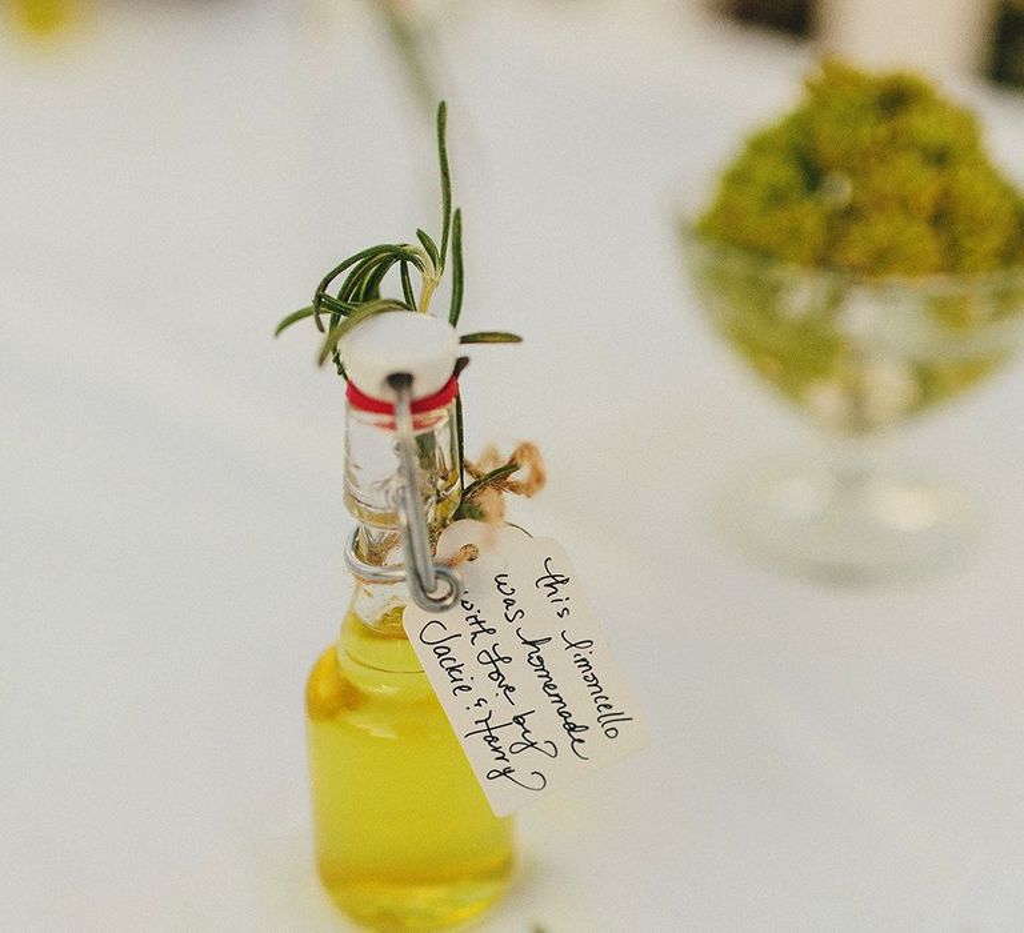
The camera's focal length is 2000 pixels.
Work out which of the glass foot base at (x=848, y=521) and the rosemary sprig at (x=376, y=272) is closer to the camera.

The rosemary sprig

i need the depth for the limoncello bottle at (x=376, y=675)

About 391 mm

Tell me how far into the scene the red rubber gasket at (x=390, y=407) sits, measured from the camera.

About 350 mm

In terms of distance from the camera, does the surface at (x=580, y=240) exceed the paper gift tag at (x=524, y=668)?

Yes

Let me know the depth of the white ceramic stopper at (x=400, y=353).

About 344 mm

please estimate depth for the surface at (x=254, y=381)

About 643 mm

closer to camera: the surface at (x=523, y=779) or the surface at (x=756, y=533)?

The surface at (x=523, y=779)

